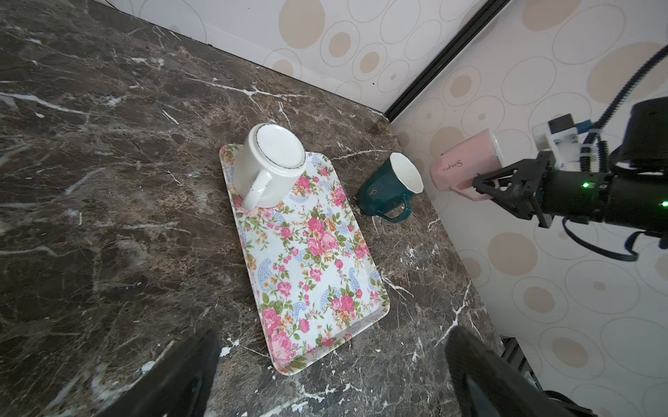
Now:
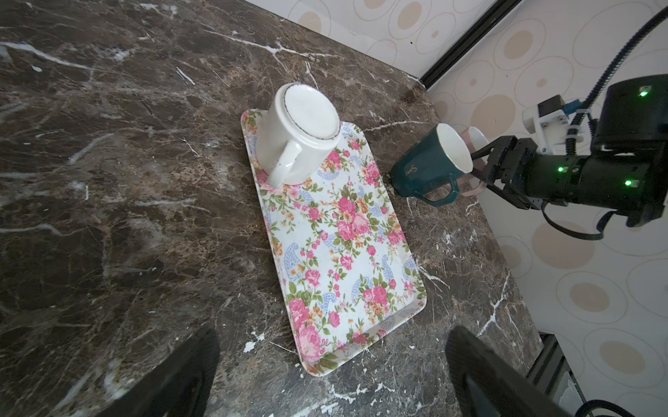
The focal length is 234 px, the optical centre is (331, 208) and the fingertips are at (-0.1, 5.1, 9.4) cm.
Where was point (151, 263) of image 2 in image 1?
[136, 279]
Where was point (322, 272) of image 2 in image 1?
[293, 284]
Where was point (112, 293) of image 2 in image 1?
[101, 305]
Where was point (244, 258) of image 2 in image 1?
[221, 273]
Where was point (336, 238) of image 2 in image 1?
[306, 254]
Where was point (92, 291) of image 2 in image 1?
[83, 304]
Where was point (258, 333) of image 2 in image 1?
[233, 339]
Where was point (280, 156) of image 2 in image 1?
[253, 183]
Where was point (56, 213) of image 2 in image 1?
[52, 237]
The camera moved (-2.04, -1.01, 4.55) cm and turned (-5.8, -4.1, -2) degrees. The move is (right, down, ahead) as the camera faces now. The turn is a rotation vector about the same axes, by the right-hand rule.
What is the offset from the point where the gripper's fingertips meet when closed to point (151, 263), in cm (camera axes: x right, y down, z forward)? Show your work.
In image 1: (136, 279)
Lens distortion: small, but non-square pixels can throw off triangulation
Estimated depth: about 20.0 cm
Right of the camera: about -15.4 cm
Down from the camera: about 4.4 cm
From the fingertips = (right, down, depth) - fingertips = (-15.4, 4.4, 20.0) - (-0.1, 5.1, 9.4) = (-15.3, -0.7, 10.6) cm
Would closing now pinch that exact spot? no
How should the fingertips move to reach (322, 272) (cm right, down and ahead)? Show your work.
In image 1: (293, 284)
Lens distortion: small, but non-square pixels can throw off triangulation
Estimated depth: about 28.0 cm
Right of the camera: about -1.0 cm
Down from the camera: about 7.2 cm
From the fingertips = (right, down, depth) - fingertips = (-1.0, 7.2, 28.0) - (-0.1, 5.1, 9.4) = (-0.9, 2.1, 18.6) cm
Would closing now pinch that exact spot? no
